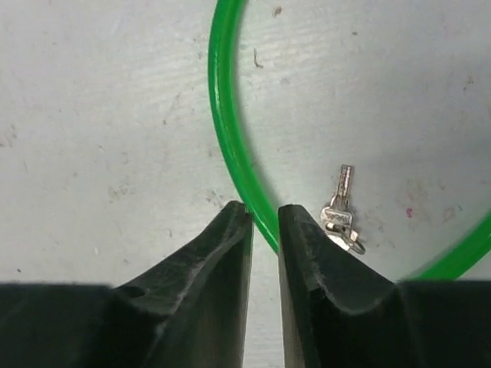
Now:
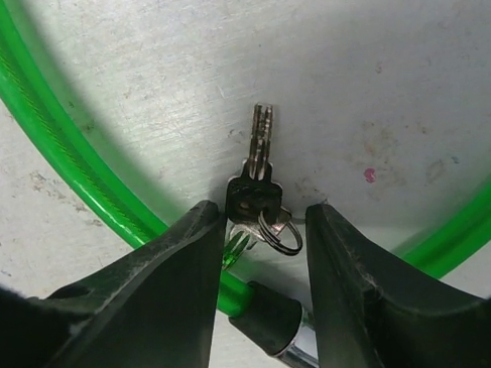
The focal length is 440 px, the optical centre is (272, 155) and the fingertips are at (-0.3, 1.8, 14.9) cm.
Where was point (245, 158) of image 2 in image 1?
[337, 194]
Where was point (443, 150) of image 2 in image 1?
[453, 201]
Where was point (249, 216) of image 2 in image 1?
[334, 232]
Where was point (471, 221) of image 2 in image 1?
[469, 246]
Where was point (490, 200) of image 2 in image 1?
[480, 233]
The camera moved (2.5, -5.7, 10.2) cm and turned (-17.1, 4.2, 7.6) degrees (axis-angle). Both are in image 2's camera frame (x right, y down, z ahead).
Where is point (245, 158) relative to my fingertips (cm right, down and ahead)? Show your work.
Match in image 1: (337, 194)
Lens distortion: small
With the camera's turn undone = (337, 194) rotated by (17.1, -4.2, -7.6) degrees = (301, 55)
Disparity in y = 55 - 158 = -103 px
Pixels from centre = 55 - 155 = -100 px
Depth = (focal length × move down - pixels from centre × move ahead) / disparity = (440 × (-5.7) - (-100) × 10.2) / (-103) = (-2508 - (-1020)) / (-103) = -1488 / (-103) = 14.4 cm
Right of the camera = (x - centre x) × depth / focal length = (245 - 272) × 14.4 / 440 = -0.9 cm
Down from the camera = (y - centre y) × depth / focal length = (158 - 155) × 14.4 / 440 = 0.1 cm
From the fingertips = (right, down, depth) - fingertips = (-0.9, 0.1, 14.4) - (-0.3, 1.8, 14.9) = (-0.6, -1.7, -0.5) cm
If I closed now, would that point be between the fingertips? maybe
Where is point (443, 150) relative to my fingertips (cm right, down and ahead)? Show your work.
Match in image 1: (453, 201)
Lens distortion: small
With the camera's turn undone = (453, 201) rotated by (17.1, -4.2, -7.6) degrees = (415, 47)
Disparity in y = 47 - 150 = -103 px
Pixels from centre = 47 - 155 = -108 px
Depth = (focal length × move down - pixels from centre × move ahead) / disparity = (440 × (-5.7) - (-108) × 10.2) / (-103) = (-2508 - (-1101.6)) / (-103) = -1406.4 / (-103) = 13.7 cm
Right of the camera = (x - centre x) × depth / focal length = (443 - 272) × 13.7 / 440 = 5.3 cm
Down from the camera = (y - centre y) × depth / focal length = (150 - 155) × 13.7 / 440 = -0.2 cm
From the fingertips = (right, down, depth) - fingertips = (5.3, -0.2, 13.7) - (-0.3, 1.8, 14.9) = (5.6, -2.0, -1.2) cm
If I closed now, would that point be between the fingertips? no
